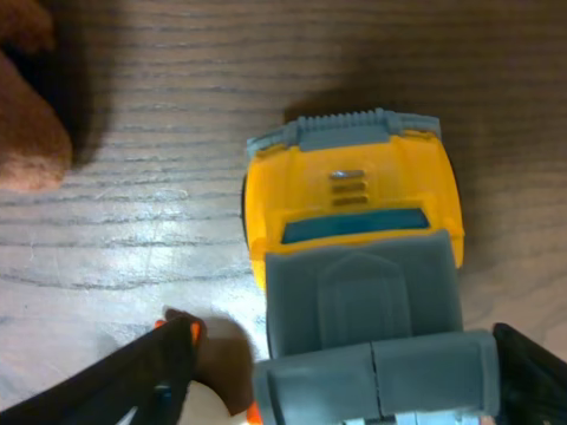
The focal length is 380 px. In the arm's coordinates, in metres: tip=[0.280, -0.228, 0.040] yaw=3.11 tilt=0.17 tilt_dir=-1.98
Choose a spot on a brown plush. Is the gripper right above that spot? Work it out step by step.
Brown plush: at (17, 143)
Where the gripper would land: (337, 351)
Gap right in the picture ~ -0.085 m
Gap up in the picture ~ 0.048 m
Picture right, in the arm's axes = (cos(yaw), sin(yaw)) = (cos(3.11), sin(3.11)) = (-1.000, 0.032)
Picture up, in the arm's axes = (-sin(yaw), cos(yaw)) = (-0.032, -1.000)
Move = gap right * picture right + gap up * picture up = -0.085 * (-1.000, 0.032) + 0.048 * (-0.032, -1.000) = (0.083, -0.051) m
Goal = tip + move = (0.280, -0.228) + (0.083, -0.051) = (0.363, -0.279) m
Length of the move = sqrt(0.083**2 + (-0.051)**2) = 0.097 m
Lined up (within 0.02 m)? 0.097 >= 0.02, so no
